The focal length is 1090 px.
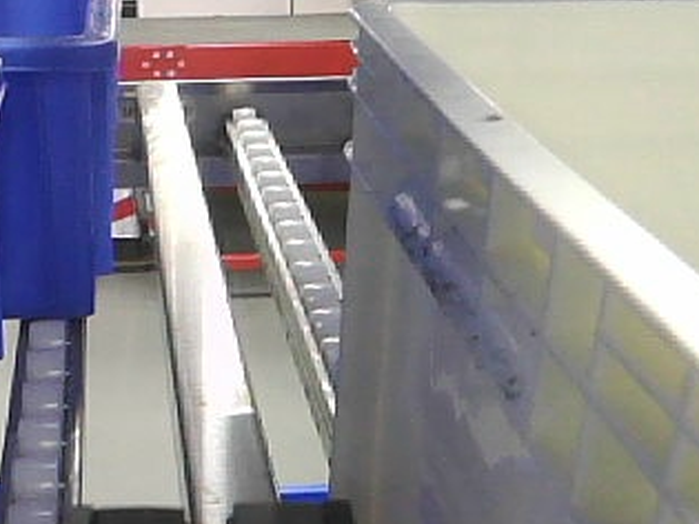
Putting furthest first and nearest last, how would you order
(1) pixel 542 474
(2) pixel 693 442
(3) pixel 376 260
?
1. (3) pixel 376 260
2. (1) pixel 542 474
3. (2) pixel 693 442

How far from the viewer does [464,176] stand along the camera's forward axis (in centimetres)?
26.2

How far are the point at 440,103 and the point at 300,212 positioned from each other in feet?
1.980

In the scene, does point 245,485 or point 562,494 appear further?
point 245,485

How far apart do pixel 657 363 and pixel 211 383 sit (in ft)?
1.282

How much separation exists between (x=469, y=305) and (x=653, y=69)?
0.617 ft

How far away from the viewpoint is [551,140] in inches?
16.50

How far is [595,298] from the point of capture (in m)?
0.197

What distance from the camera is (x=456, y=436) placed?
286 mm

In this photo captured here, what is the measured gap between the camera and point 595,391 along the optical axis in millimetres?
201

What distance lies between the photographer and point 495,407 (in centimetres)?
25.5

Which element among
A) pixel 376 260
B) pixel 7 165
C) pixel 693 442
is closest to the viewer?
pixel 693 442

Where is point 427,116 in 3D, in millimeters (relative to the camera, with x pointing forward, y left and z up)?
(291, -20, 37)

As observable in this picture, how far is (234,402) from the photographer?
20.84 inches

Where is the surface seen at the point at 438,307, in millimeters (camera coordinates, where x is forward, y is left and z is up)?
(294, -23, -12)

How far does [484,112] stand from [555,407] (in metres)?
0.087

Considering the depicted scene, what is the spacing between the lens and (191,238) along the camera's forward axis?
746 mm

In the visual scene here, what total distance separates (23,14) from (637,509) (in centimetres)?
91.6

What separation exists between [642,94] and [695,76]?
2.0 cm

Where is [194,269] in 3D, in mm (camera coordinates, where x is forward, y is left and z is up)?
(671, 95, -5)

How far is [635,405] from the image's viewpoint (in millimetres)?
185

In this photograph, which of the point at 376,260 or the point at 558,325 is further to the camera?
the point at 376,260

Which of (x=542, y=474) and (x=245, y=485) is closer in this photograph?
(x=542, y=474)
